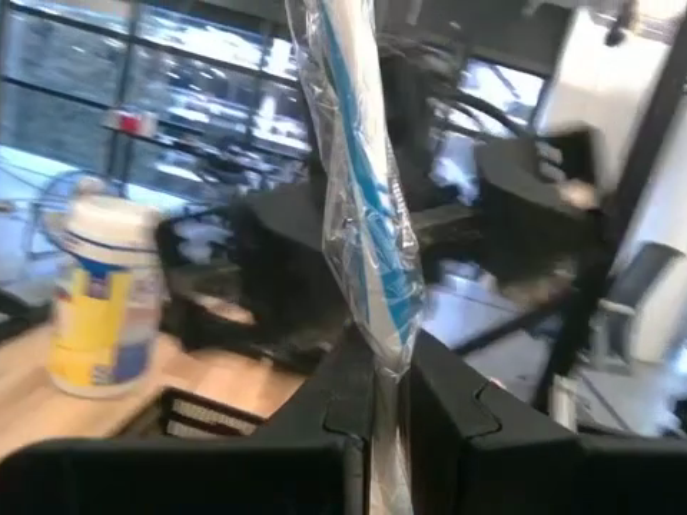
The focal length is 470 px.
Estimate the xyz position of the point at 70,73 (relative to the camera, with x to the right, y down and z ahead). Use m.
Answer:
(-2.506, -1.691, 4.248)

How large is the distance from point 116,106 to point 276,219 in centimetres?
477.5

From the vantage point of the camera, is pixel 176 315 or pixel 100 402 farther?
pixel 100 402

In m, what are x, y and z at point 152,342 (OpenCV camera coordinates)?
(-0.232, 0.104, 0.562)

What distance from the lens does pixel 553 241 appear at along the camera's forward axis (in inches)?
7.53

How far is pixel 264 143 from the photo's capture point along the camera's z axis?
4.170 m

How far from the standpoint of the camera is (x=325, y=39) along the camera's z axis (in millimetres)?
90

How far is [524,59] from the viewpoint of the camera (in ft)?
14.220

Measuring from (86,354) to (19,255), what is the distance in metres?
3.129

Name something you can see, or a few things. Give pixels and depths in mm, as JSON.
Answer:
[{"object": "blue core", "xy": [364, 202], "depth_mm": 90}]

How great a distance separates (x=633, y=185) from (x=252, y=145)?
387.2cm

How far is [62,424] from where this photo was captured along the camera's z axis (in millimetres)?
477

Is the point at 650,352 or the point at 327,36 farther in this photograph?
the point at 650,352

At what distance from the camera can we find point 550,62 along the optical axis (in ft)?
14.058

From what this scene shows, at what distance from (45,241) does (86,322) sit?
338.6 cm

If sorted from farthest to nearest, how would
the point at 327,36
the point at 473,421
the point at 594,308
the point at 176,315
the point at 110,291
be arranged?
1. the point at 594,308
2. the point at 110,291
3. the point at 176,315
4. the point at 327,36
5. the point at 473,421

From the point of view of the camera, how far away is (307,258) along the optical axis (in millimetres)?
176

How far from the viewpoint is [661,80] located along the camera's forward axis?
59.4 centimetres
